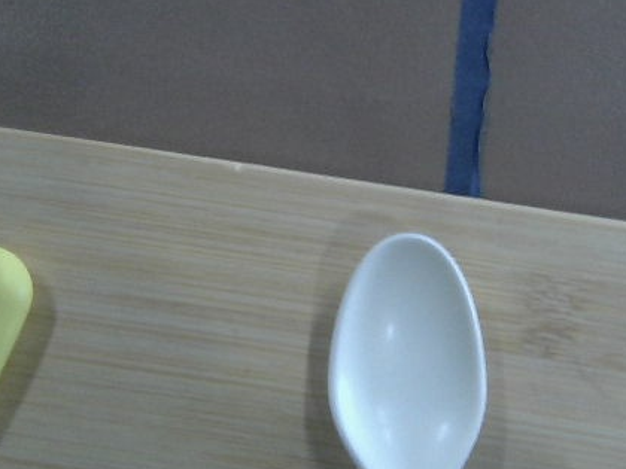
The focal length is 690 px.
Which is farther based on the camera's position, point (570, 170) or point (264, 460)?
point (570, 170)

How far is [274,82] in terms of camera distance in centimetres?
18.4

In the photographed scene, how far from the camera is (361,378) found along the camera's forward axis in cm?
15.0

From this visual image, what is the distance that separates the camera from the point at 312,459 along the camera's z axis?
154mm

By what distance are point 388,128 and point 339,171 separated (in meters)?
0.017

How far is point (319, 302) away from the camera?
0.160 m

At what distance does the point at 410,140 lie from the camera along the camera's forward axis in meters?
0.180

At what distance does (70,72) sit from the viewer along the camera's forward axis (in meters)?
0.186

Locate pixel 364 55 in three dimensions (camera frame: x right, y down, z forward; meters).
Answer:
(0.014, -0.048, 0.184)

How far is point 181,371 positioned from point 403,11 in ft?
0.361

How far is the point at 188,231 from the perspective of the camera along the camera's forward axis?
16.4 cm

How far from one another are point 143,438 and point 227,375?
22 mm

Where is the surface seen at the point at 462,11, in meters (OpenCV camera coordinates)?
(0.041, -0.061, 0.186)

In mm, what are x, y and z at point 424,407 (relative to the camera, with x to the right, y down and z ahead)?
(24, 37, 148)

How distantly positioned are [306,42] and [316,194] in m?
0.047

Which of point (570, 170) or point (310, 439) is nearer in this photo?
point (310, 439)

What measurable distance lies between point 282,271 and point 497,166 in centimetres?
6.3

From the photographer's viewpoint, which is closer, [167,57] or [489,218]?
[489,218]

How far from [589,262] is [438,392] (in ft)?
0.156

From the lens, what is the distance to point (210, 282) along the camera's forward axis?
162 millimetres

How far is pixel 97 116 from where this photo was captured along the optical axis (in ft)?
0.602
